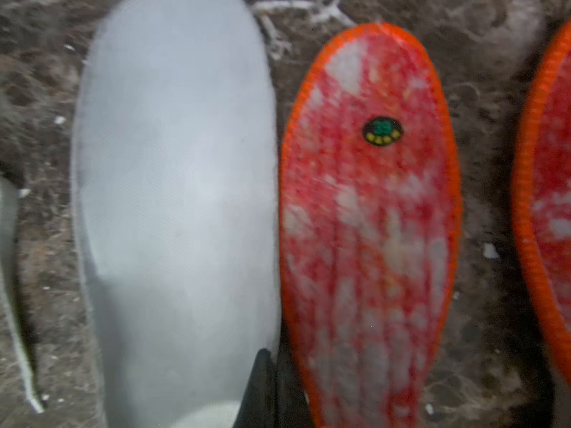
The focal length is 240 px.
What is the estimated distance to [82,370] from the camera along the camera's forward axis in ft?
0.372

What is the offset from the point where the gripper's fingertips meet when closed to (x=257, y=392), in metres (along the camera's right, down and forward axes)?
(-0.003, -0.005, -0.026)

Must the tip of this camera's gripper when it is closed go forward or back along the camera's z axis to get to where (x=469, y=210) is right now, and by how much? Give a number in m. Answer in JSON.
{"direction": "forward", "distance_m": 0.020}

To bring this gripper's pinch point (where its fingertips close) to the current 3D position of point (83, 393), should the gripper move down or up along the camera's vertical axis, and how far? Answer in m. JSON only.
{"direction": "down", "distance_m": 0.031}

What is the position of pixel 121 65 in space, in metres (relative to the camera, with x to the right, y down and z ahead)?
(-0.080, -0.068, 0.114)

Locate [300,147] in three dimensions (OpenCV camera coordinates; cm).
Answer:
(0.6, -2.7, 10.6)

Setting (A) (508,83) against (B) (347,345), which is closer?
(B) (347,345)

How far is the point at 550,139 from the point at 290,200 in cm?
10.9

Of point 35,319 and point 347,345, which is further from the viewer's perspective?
point 35,319

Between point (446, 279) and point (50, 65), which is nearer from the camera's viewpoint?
point (446, 279)

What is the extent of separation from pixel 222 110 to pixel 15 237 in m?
0.123

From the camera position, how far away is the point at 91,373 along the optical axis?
0.371 feet

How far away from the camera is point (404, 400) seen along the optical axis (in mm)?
90

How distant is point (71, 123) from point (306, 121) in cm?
11.7

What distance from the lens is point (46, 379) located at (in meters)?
0.113

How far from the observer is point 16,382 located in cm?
11.3

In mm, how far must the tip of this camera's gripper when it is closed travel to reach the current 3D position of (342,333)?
28

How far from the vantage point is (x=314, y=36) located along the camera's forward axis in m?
0.116

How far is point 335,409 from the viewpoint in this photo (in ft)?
0.305

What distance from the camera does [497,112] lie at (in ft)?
0.376

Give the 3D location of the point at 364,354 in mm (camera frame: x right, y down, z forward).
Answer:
(30, 50, 92)

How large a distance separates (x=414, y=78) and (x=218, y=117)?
8.6 cm

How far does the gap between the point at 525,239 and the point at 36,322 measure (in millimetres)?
228

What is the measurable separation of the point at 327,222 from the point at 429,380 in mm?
84

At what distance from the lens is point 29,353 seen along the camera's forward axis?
11.4cm
